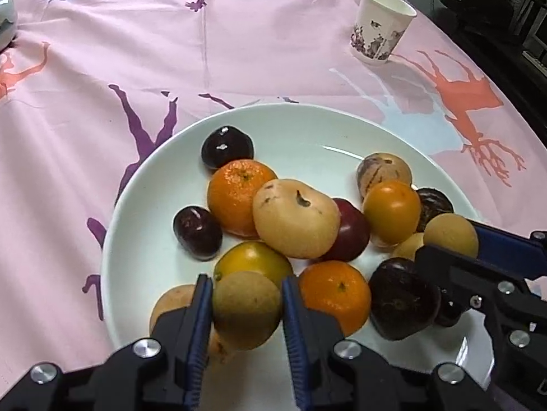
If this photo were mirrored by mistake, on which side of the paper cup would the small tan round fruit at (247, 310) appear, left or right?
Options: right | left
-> right
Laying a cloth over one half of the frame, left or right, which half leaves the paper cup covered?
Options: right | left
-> right
